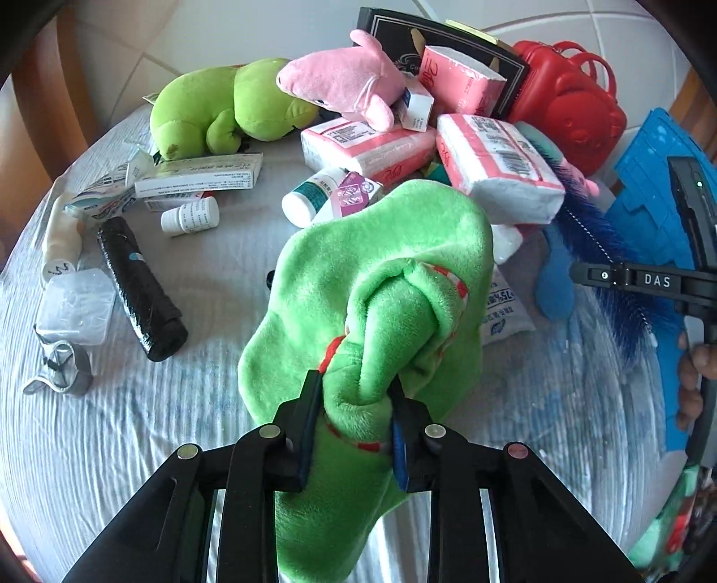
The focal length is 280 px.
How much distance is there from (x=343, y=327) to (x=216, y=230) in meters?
0.172

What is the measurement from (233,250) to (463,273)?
0.593 feet

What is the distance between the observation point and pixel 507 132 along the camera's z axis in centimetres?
19.1

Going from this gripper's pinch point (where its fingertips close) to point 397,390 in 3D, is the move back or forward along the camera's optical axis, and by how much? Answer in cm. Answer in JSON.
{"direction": "back", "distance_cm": 3.3}

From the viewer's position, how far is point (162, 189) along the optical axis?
19.3 centimetres

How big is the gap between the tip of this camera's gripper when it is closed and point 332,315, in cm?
3.3

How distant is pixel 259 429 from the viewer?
0.255ft

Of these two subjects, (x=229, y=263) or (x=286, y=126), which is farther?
(x=286, y=126)

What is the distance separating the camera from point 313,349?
4.90 inches

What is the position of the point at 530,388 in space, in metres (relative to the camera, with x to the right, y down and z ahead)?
(0.155, 0.072, 0.201)

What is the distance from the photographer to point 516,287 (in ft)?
0.805

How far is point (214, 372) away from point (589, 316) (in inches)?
15.69

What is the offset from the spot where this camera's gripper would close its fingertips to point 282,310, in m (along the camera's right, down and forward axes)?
(-0.034, -0.033, 0.002)

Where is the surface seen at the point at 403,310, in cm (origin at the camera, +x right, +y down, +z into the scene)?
(1.8, 0.1, 10.2)

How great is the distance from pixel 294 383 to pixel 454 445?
3.08 inches

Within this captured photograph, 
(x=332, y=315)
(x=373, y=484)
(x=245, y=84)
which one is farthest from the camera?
(x=245, y=84)

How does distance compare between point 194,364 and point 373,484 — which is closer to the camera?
point 373,484

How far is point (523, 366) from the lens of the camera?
8.22 inches

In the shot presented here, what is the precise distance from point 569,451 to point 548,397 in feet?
0.214

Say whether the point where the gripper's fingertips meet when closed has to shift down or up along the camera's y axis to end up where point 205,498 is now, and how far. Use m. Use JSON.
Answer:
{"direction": "down", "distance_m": 0.019}

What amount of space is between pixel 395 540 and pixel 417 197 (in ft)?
0.720

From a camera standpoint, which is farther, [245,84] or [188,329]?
[245,84]

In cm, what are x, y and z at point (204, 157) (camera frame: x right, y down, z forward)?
(-15.8, -15.8, 23.1)

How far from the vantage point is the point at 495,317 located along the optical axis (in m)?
0.200

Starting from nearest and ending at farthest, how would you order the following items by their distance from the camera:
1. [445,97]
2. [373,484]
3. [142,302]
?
[373,484], [142,302], [445,97]

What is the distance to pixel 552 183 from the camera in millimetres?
156

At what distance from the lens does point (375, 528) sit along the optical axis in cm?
14.0
